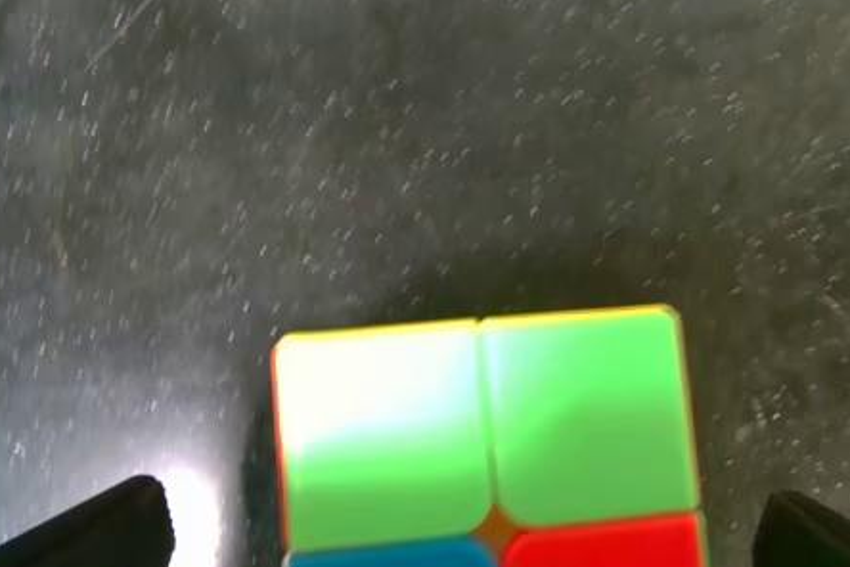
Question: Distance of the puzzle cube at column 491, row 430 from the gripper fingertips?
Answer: 2.8 centimetres

